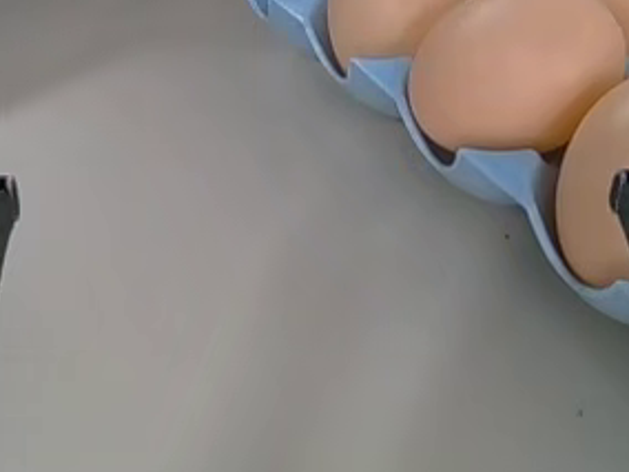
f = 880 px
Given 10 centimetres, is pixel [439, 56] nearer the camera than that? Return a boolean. False
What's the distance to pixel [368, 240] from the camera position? 23.3 centimetres
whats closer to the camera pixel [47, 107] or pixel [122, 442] Pixel [122, 442]
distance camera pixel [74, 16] 33.6 centimetres
